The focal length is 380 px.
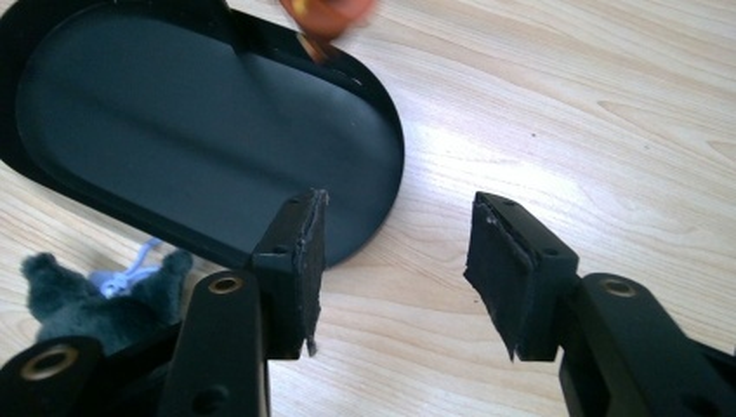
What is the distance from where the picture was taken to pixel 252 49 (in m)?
0.271

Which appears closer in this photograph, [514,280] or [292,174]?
[514,280]

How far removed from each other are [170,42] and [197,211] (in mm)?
129

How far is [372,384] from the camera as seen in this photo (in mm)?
236

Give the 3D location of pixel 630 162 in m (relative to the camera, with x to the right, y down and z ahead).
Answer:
(0.178, -0.031, 0.253)

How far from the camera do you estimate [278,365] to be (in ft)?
0.788

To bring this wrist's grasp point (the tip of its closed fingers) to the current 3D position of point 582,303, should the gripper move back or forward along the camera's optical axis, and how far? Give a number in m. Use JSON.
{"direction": "back", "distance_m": 0.044}

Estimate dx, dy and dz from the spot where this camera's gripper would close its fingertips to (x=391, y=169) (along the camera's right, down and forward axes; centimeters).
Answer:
(0.8, -3.3, 14.4)

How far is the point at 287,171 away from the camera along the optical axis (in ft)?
0.848

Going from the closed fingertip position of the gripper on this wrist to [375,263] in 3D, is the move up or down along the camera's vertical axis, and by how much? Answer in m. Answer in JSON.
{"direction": "down", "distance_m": 0.030}

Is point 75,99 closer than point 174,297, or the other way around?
point 174,297

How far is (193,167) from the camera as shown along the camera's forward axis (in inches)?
10.28

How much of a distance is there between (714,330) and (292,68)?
32.4cm

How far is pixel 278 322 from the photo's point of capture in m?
0.074

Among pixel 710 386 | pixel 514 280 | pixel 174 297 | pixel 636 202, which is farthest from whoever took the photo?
pixel 636 202

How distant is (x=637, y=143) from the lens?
0.255 m

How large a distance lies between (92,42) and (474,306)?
0.334 metres

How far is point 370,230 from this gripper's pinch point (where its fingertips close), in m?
0.138

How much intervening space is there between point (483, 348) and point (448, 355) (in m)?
0.022

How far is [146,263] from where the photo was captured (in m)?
0.254

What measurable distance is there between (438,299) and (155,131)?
0.228m

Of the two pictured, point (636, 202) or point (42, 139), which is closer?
point (636, 202)

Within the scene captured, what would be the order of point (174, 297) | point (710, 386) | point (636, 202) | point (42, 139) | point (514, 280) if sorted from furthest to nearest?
point (42, 139)
point (636, 202)
point (174, 297)
point (514, 280)
point (710, 386)

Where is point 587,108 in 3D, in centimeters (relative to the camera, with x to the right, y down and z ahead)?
(15.3, -6.9, 26.0)

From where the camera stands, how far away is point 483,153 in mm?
258

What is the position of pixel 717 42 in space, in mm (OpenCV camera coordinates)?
(246, -116, 264)

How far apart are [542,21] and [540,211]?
0.139 meters
